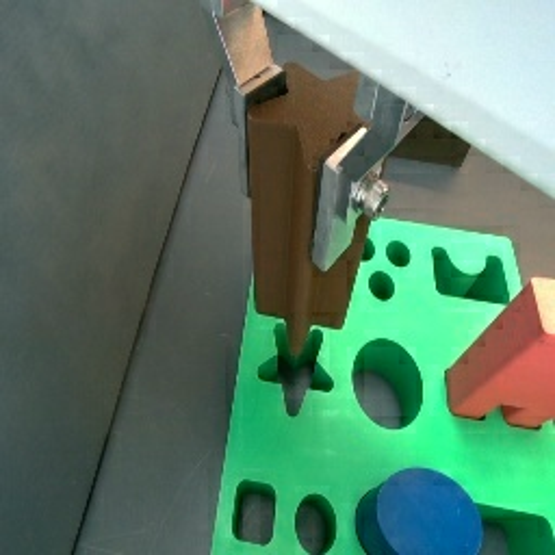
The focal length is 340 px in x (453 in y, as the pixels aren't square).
From the camera's point of view, how much farther is the spot at (217, 363) than the spot at (213, 506) (cm)? Leave out the unit.
4.8
Would you say the spot at (508, 452) or the spot at (436, 243) is farther from the camera?
spot at (436, 243)
How much larger is the depth of the spot at (458, 174) than that of the spot at (29, 447) (cm)? Leave out the unit.
17.3
